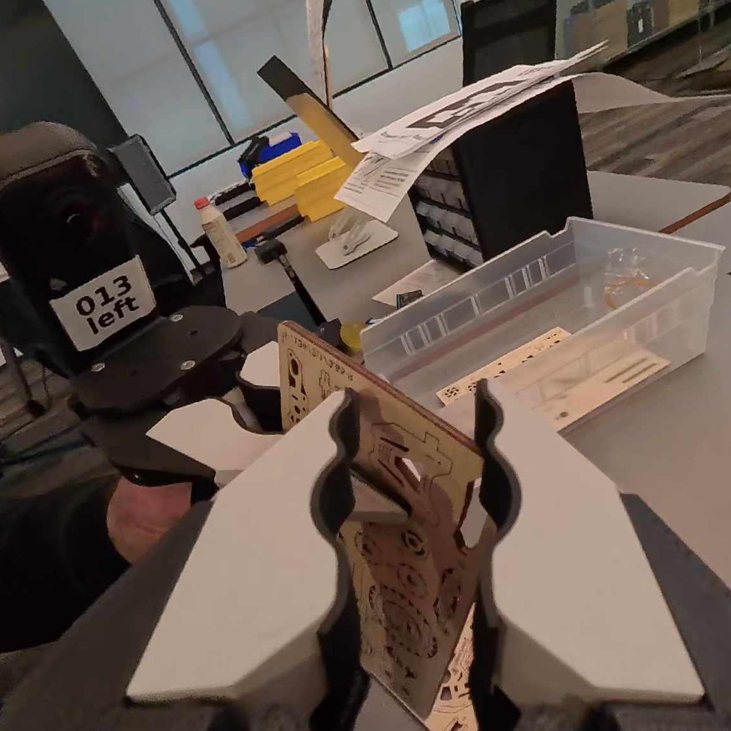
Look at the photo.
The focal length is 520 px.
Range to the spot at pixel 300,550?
approx. 7.9 cm

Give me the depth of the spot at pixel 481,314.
approx. 61.0 cm

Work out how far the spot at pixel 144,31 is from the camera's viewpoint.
approx. 450.6 cm

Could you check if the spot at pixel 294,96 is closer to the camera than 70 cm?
no

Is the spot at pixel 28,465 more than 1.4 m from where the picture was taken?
yes

